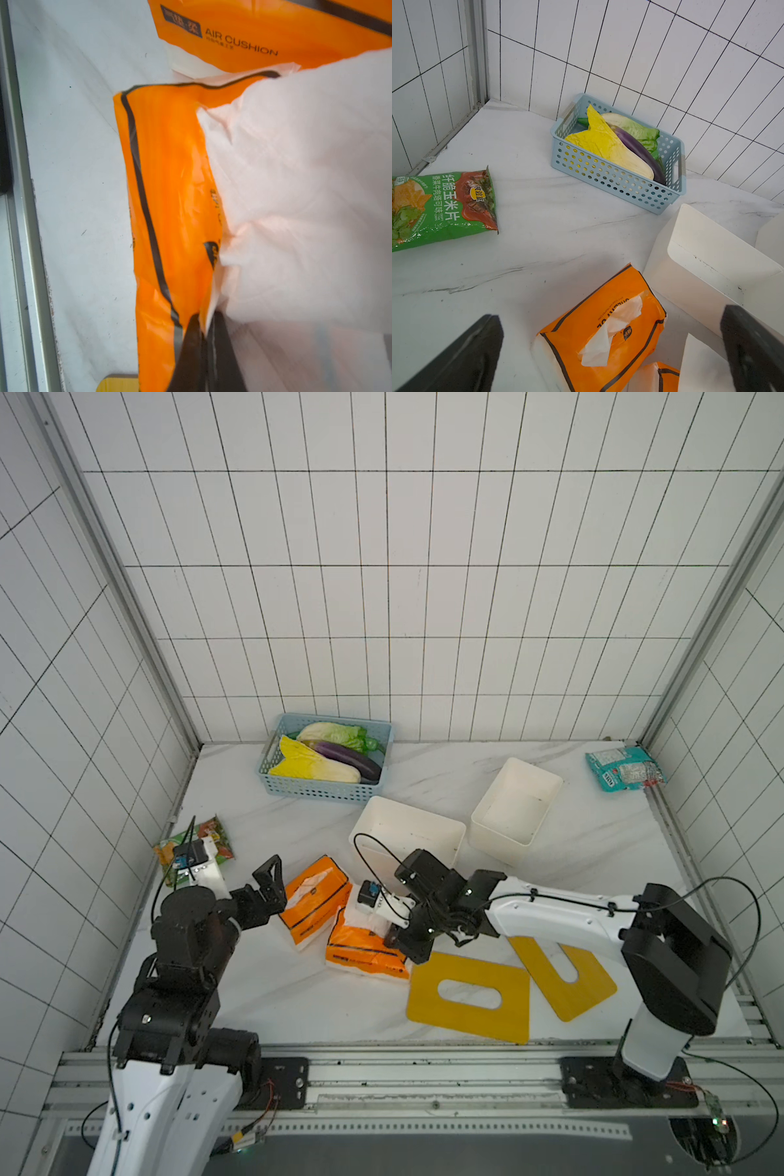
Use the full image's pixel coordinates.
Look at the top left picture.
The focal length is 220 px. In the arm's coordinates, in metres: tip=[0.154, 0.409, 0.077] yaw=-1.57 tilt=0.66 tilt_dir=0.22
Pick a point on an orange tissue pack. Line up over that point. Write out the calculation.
Orange tissue pack: at (292, 31)
Where the gripper would land: (223, 292)
Offset right in the image ≈ 0.041 m
Offset up in the image ≈ 0.123 m
Image right, in the arm's axes = (cos(yaw), sin(yaw)) = (cos(-1.57), sin(-1.57)) = (0.001, -1.000)
Image up, in the arm's axes = (-sin(yaw), cos(yaw)) = (1.000, 0.001)
Move = offset right × image right + offset up × image up = 0.041 × (0.001, -1.000) + 0.123 × (1.000, 0.001) = (0.123, -0.041) m
Goal = tip + move = (0.154, 0.409) + (0.123, -0.041) = (0.277, 0.368) m
Distance to move = √(0.123² + (-0.041)²) = 0.130 m
Lined up to begin with (within 0.02 m)? 0.130 ≥ 0.02, so no
